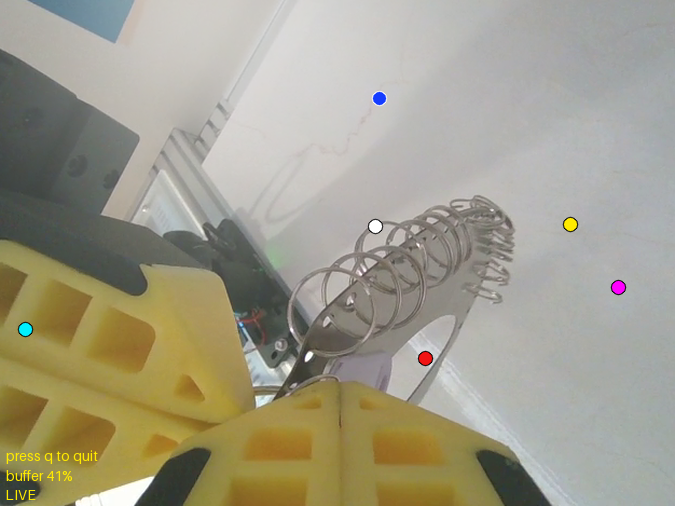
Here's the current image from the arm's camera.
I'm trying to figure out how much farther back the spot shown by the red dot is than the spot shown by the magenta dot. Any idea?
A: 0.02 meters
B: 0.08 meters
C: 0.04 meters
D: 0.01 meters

B

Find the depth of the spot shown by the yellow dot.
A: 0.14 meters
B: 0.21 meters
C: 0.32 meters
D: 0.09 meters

C

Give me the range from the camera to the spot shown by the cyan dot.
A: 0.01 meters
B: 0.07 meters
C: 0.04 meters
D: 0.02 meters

B

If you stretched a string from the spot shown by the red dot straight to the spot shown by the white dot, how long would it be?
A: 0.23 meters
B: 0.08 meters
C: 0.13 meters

C

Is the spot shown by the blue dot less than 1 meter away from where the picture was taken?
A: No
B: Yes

B

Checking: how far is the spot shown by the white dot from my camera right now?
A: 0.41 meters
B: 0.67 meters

A

